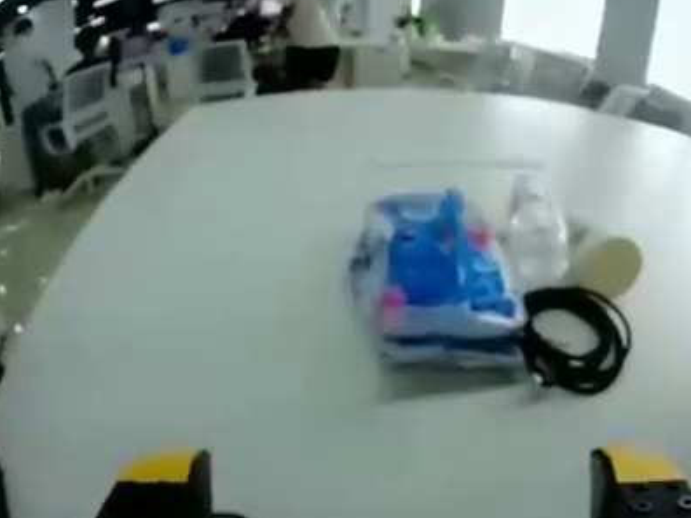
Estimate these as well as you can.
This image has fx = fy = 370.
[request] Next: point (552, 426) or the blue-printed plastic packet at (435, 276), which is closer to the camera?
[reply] point (552, 426)
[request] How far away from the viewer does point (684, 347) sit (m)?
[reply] 0.234 meters
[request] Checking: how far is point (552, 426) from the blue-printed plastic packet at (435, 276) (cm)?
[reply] 13.5 centimeters
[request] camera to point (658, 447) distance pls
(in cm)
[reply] 16.7 centimeters
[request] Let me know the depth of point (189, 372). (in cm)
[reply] 25.3 centimeters
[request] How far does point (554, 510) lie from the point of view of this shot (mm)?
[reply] 154 millimeters
